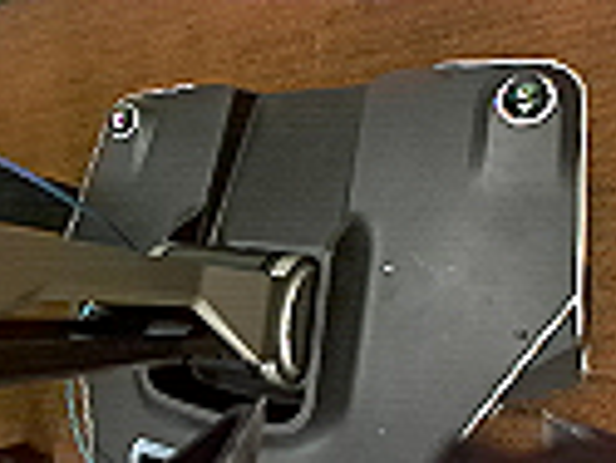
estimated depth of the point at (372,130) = 0.493 metres
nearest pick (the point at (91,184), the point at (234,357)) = the point at (234,357)
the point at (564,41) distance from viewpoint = 0.594 metres
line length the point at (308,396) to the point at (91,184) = 0.457 metres
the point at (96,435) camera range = 0.557 metres
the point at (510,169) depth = 0.426 metres
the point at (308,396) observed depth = 0.411 metres
